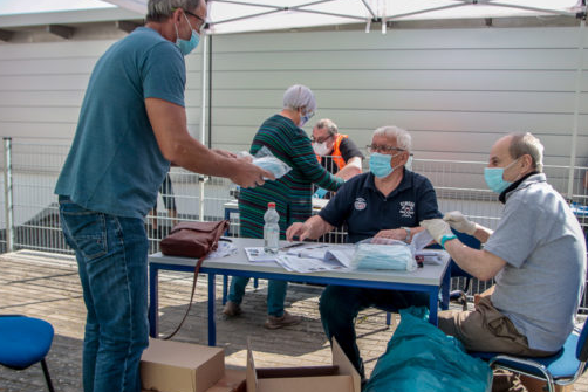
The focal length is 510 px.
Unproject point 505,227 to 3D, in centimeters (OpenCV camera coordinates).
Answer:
(86, 13, 205)

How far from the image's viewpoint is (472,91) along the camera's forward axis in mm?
6914

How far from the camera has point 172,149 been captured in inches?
70.6

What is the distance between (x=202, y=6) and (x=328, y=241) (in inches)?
128

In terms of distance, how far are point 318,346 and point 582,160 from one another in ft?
15.9

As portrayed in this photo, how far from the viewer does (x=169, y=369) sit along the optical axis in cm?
197

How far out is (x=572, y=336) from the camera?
2.33 metres

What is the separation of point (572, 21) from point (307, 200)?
497 cm

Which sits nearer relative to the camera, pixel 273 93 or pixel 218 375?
pixel 218 375

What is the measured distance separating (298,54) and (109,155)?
622 cm

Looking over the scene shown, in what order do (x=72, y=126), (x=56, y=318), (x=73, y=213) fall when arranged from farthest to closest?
(x=72, y=126) → (x=56, y=318) → (x=73, y=213)

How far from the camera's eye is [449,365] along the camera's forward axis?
6.56 feet

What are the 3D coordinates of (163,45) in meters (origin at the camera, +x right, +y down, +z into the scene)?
(-0.45, -0.53, 1.78)

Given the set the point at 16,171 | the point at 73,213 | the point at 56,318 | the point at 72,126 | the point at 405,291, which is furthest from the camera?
the point at 72,126

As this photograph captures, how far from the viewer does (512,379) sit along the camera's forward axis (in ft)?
8.29

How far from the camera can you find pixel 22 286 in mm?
4872

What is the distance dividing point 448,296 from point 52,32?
865 cm

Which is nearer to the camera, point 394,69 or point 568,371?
point 568,371

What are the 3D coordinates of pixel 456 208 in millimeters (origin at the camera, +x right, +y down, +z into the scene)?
(1847, 145, 5741)

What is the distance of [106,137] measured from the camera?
1.81 metres

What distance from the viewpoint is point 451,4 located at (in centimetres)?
486

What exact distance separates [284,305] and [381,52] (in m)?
4.51

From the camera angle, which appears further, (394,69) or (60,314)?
(394,69)
